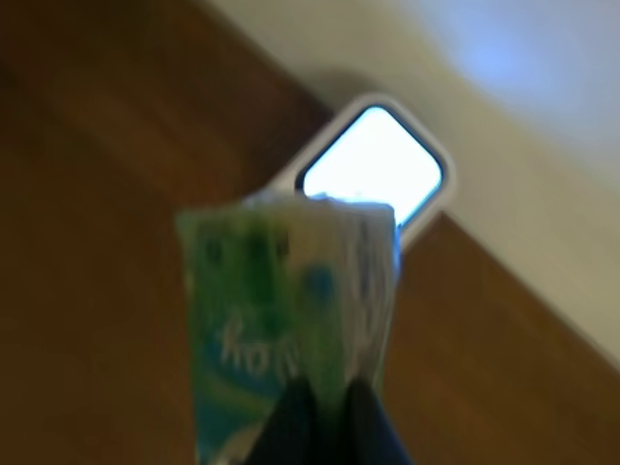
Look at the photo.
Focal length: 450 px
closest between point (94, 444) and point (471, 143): point (94, 444)
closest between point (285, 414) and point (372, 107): point (285, 414)
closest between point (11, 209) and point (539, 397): point (11, 209)
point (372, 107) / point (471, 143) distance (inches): 3.6
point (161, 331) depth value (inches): 11.9
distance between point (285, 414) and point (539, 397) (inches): 14.5
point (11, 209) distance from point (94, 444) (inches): 6.3
